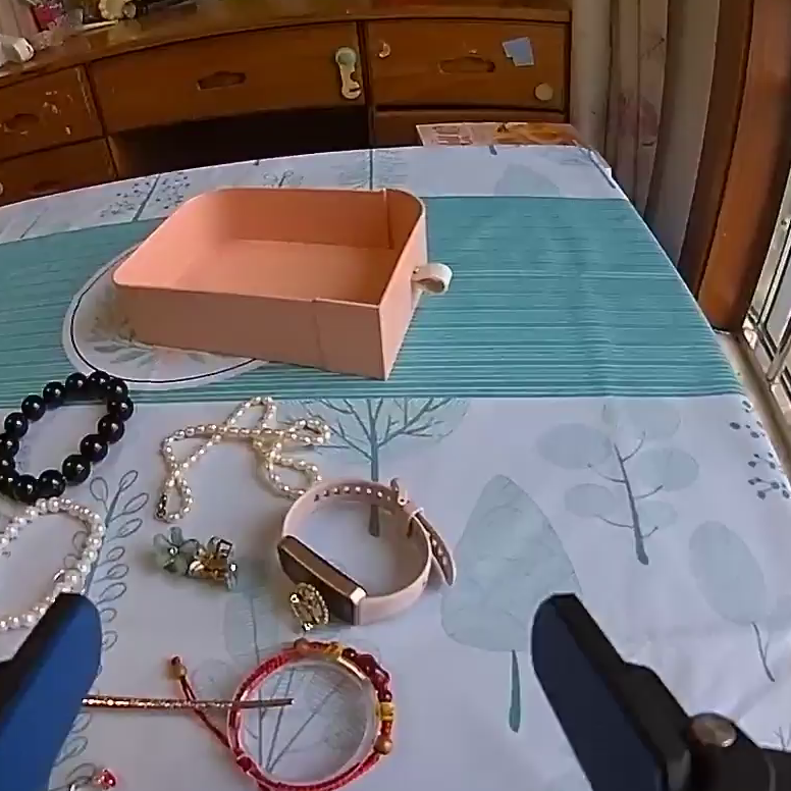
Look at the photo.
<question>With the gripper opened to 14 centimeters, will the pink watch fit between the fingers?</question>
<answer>yep</answer>
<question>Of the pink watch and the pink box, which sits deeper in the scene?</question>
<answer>pink box</answer>
